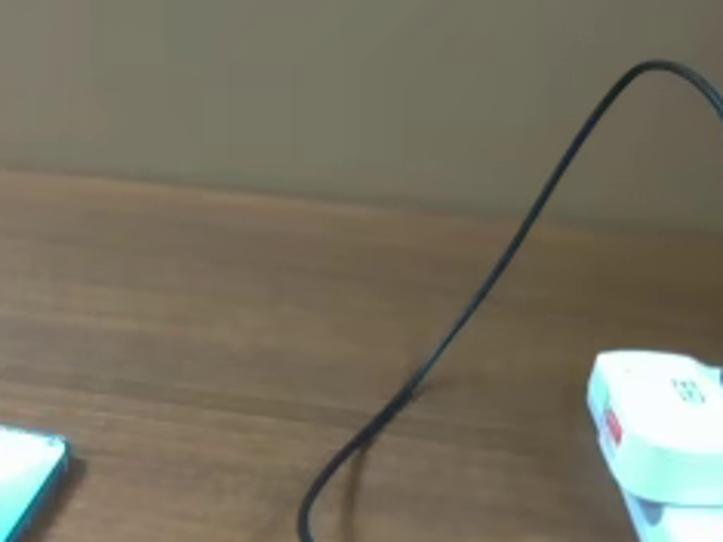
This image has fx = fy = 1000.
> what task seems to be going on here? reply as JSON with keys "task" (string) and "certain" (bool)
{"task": "possibly handling a cable on a table", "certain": false}
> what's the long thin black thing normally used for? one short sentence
It carries power or data between devices.
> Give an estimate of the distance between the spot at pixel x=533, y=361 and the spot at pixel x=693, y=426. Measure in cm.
Roughly 13.4 centimeters in a straight line.
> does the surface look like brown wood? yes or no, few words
Yes, brown wood grain.
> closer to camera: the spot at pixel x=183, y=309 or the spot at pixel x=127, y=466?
Going with the spot at pixel x=127, y=466.
